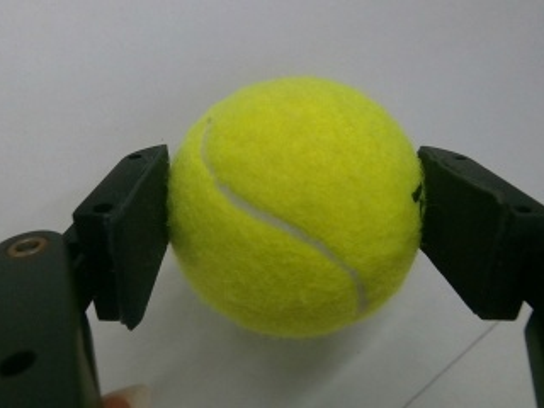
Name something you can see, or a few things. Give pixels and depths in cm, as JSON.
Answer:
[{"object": "tennis ball", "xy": [294, 204], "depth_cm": 6.3}]

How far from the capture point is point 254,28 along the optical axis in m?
0.186

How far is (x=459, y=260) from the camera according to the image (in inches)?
3.37

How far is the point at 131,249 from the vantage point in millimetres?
77

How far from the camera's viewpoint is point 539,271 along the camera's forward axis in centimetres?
7.4

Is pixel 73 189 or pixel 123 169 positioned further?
pixel 73 189

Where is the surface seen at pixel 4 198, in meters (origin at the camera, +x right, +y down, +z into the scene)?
(-0.098, -0.002, 0.134)

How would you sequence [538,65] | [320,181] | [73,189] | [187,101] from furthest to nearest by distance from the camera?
[538,65]
[187,101]
[73,189]
[320,181]

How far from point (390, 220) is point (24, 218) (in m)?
0.128

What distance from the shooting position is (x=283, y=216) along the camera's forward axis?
0.208ft

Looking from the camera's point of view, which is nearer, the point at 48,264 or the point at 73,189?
the point at 48,264

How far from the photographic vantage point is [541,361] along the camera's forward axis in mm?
68

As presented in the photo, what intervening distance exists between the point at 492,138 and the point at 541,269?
0.118 m

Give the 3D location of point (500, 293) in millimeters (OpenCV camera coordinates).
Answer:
(48, 19, 78)

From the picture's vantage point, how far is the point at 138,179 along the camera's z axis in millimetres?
83

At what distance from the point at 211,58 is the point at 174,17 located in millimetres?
33

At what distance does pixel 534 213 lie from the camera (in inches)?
2.79

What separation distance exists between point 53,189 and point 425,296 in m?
0.144
